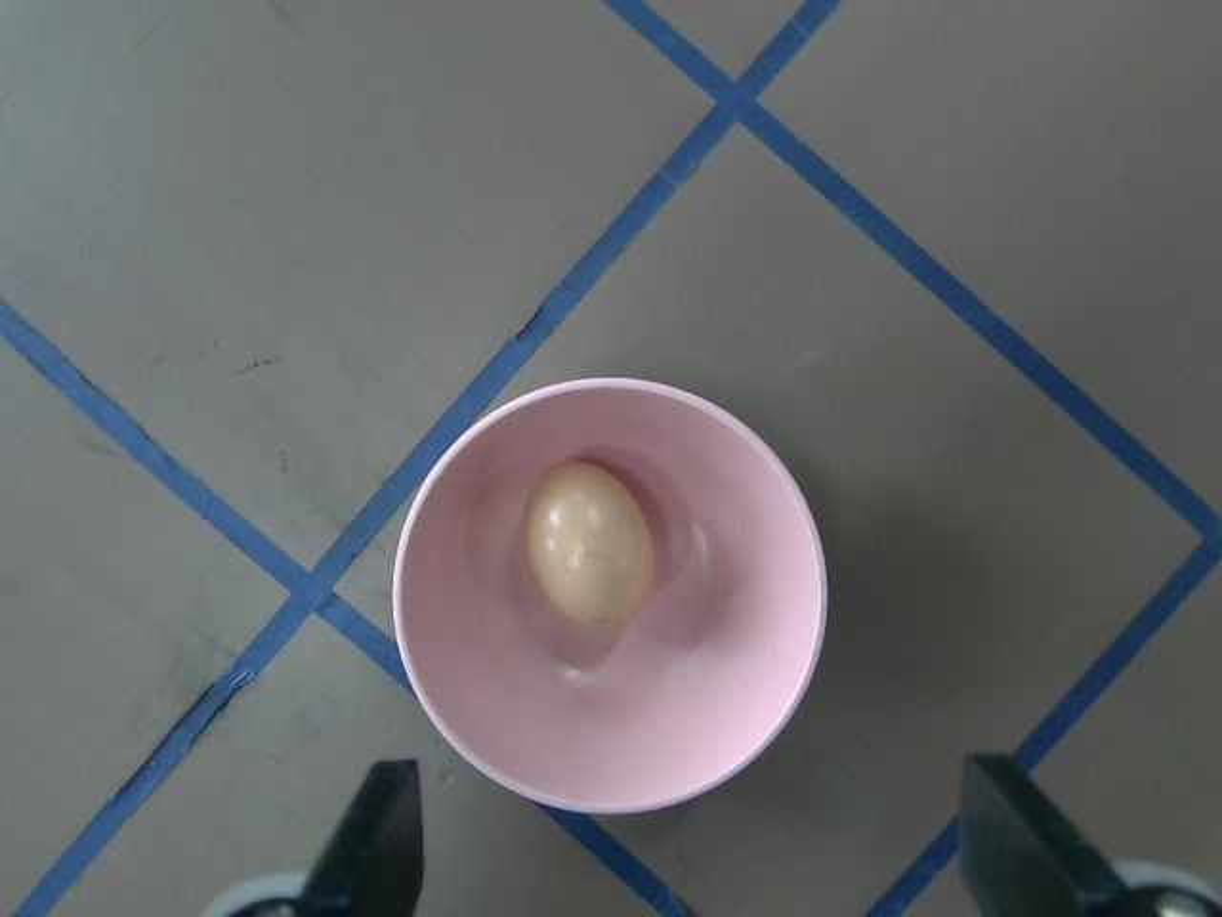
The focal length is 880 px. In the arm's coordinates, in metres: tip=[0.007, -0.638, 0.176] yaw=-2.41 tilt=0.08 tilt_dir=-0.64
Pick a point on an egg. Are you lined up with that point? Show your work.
Egg: at (587, 530)
Spot straight below the gripper: (657, 605)
Error right in the picture ~ -0.025 m
Error up in the picture ~ 0.031 m
Picture right, in the arm's axes = (cos(yaw), sin(yaw)) = (cos(-2.41), sin(-2.41)) = (-0.744, -0.668)
Picture up, in the arm's axes = (-sin(yaw), cos(yaw)) = (0.668, -0.744)
Move = error right * picture right + error up * picture up = -0.025 * (-0.744, -0.668) + 0.031 * (0.668, -0.744) = (0.039, -0.006) m
Goal = tip + move = (0.007, -0.638) + (0.039, -0.006) = (0.046, -0.644) m
Length of the move = sqrt(0.039**2 + (-0.006)**2) = 0.039 m
Lined up (within 0.02 m)? 0.039 >= 0.02, so no
